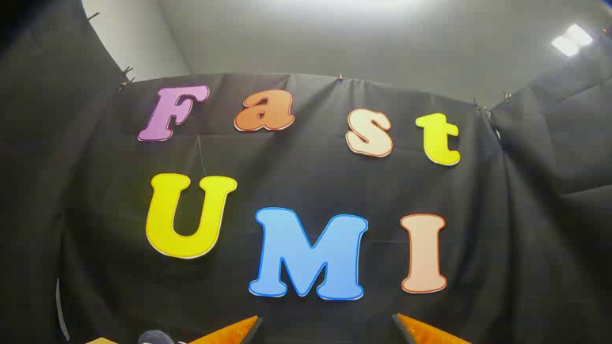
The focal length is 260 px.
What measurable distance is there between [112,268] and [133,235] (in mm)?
173

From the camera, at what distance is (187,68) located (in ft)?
7.795

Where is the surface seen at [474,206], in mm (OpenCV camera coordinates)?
(602, 115, 785)

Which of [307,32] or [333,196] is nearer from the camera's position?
[333,196]

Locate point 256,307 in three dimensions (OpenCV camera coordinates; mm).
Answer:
(-157, 447, 657)

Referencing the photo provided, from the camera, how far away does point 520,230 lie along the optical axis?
2.103 feet

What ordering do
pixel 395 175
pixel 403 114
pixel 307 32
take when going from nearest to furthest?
1. pixel 395 175
2. pixel 403 114
3. pixel 307 32

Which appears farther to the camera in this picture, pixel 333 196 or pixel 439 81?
pixel 439 81

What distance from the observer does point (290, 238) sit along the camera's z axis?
74.9 cm

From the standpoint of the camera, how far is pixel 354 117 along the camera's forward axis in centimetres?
95.4

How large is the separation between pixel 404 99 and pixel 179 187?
37.71 inches

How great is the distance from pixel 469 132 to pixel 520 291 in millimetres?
741

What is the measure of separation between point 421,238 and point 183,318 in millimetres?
829

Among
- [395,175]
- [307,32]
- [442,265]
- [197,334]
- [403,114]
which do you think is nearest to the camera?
[197,334]

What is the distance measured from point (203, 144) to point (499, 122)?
1163 millimetres

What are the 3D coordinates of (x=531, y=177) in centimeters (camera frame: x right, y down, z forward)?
(75.8, -2.6, 64.2)

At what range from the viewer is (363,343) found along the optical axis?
601mm

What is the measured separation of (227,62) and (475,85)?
7.505 feet

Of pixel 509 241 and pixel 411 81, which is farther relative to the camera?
pixel 411 81

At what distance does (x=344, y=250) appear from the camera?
0.735 meters

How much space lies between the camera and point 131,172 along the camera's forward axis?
84.8 cm

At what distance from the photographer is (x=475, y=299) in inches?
25.23

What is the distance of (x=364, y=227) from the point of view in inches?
30.25
